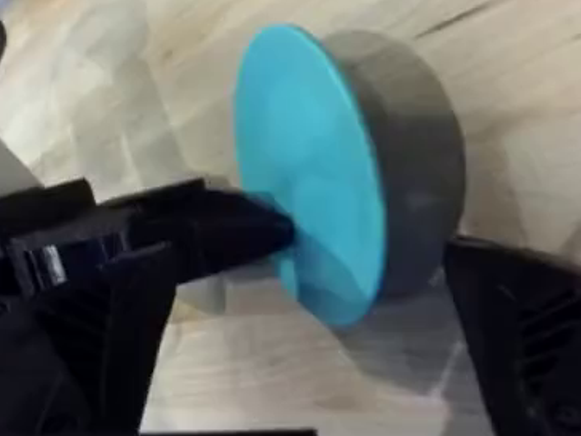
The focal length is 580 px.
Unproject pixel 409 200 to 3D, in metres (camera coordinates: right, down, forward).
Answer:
(0.045, -0.007, 0.219)

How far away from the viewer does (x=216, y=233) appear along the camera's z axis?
0.733 ft

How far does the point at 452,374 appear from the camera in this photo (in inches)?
8.24

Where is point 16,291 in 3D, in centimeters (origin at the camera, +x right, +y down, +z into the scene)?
(-10.4, 2.8, 22.7)

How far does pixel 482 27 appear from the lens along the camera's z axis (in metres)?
0.197

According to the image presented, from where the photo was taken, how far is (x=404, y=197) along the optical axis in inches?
8.68

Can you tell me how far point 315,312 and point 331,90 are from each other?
9.4 cm

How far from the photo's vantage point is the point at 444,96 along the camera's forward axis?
8.15 inches

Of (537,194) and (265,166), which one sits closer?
(537,194)

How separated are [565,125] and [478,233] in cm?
4.6

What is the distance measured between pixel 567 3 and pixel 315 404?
0.604 feet

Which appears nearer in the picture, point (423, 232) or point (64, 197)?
point (423, 232)

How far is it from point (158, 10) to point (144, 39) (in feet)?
0.067

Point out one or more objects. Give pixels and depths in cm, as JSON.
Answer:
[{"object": "plate", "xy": [316, 171], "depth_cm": 20.9}]

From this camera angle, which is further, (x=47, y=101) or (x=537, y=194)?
(x=47, y=101)

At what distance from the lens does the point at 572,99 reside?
0.177 m

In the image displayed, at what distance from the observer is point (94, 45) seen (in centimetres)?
38.2

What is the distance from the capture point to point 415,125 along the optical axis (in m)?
0.216
